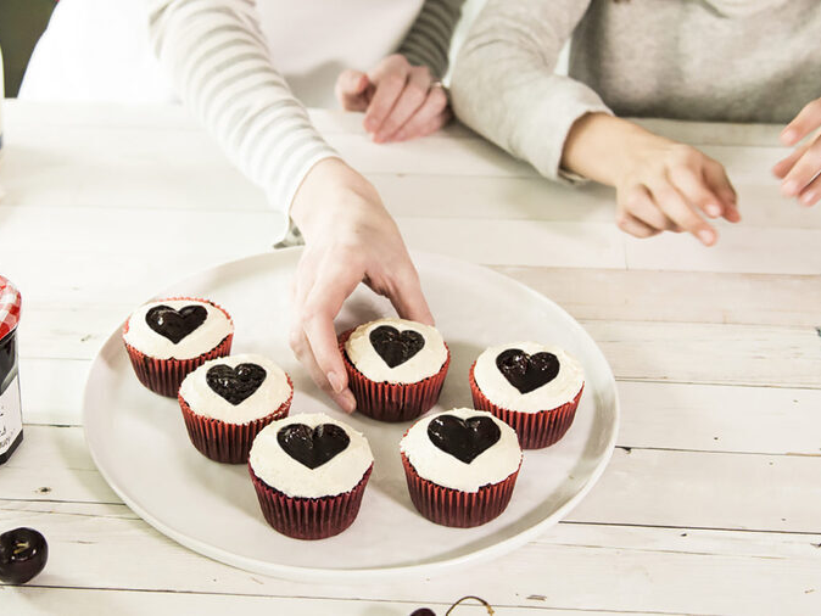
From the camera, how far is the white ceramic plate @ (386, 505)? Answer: ~74.3 cm
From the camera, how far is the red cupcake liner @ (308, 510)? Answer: ~70.5 cm
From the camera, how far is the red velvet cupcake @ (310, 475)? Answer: ~70.9 cm
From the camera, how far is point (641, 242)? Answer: ~99.4 cm
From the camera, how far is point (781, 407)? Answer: ~82.6 cm
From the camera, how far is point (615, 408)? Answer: ~80.4 cm
